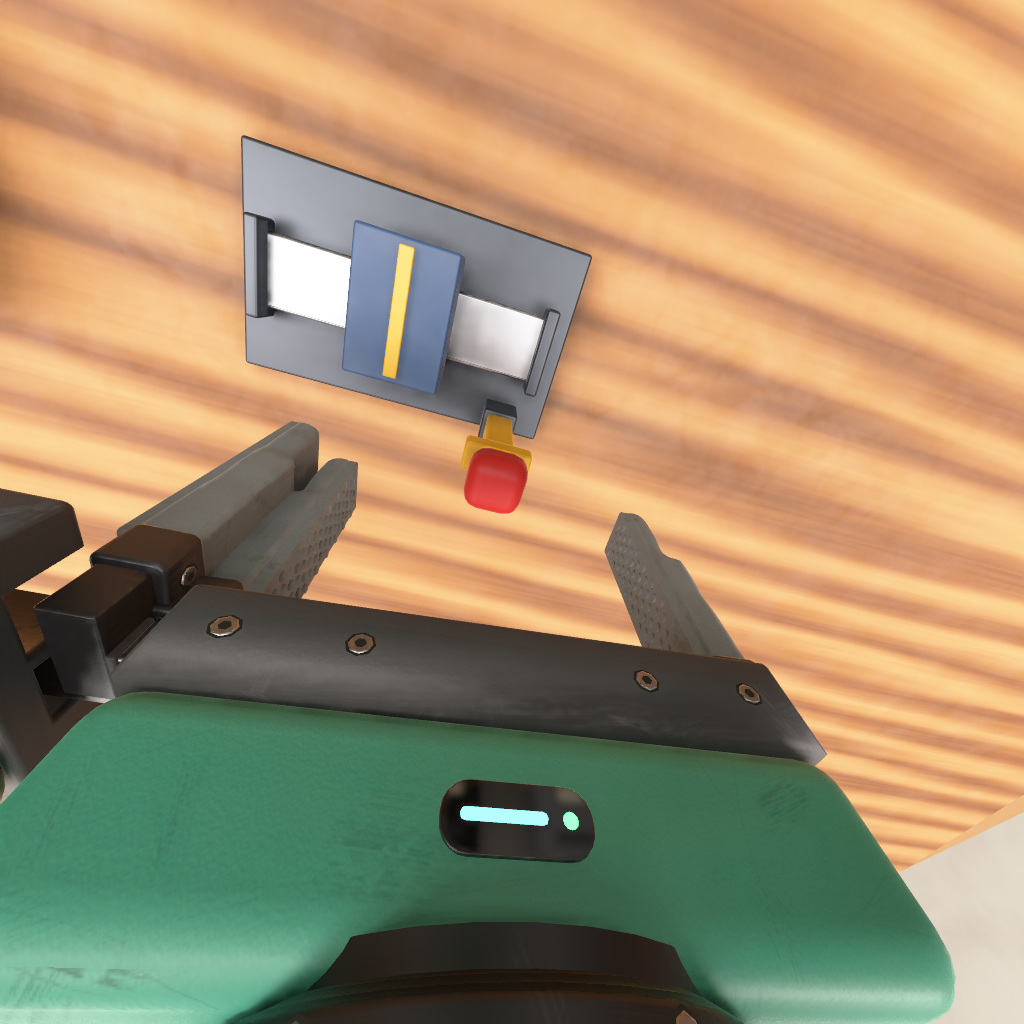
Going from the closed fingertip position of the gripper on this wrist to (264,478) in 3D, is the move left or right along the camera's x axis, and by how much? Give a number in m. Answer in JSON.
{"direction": "left", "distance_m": 0.056}

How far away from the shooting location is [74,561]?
14.24 inches

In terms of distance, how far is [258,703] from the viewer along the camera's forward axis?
0.057 m

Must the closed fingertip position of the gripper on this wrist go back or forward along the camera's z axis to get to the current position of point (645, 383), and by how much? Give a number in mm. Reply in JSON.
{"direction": "forward", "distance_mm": 133}

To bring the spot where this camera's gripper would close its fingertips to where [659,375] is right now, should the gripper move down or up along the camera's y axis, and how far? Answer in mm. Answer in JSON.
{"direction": "up", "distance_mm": 96}

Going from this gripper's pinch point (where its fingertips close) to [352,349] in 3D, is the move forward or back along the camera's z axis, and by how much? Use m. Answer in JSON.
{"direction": "forward", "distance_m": 0.073}

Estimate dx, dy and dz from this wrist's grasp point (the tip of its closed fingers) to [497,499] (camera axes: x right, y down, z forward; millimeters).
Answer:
(2, -5, 27)

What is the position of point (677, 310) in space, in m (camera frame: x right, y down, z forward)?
(0.110, -0.134, 0.275)

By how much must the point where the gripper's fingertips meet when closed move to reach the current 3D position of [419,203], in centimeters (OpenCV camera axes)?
(-4.3, -17.3, 7.0)

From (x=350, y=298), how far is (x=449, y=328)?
0.178ft

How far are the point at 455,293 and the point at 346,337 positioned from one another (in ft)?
0.218

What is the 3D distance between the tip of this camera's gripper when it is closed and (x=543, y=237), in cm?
19.2

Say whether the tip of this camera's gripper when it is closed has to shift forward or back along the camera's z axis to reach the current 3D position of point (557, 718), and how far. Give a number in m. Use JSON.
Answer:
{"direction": "back", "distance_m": 0.100}

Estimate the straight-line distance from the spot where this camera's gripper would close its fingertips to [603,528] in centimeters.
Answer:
21.1

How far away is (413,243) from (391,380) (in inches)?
2.81

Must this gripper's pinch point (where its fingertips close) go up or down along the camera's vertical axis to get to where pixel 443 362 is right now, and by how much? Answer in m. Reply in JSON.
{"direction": "up", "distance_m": 0.090}

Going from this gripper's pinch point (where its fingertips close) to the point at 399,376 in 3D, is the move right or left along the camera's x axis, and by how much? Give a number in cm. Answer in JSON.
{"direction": "left", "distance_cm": 5.8}

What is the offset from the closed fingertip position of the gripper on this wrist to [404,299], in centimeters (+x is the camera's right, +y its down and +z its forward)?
(-4.9, -11.3, 5.9)

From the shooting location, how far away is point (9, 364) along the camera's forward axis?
11.15 inches

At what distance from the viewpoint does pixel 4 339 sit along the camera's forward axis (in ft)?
0.905
